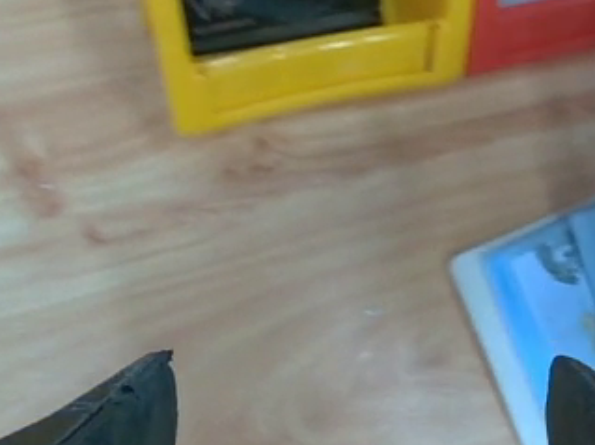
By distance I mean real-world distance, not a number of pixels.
Judging from the image, how far is the spot at pixel (247, 345) from the spot at pixel (12, 99)?

135 mm

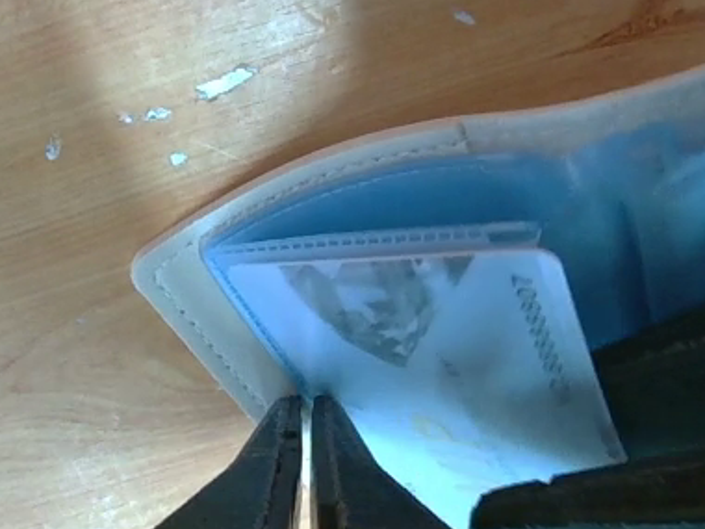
Judging from the image, how far is the spot at pixel (34, 186) from the spot at pixel (525, 101)?

80 mm

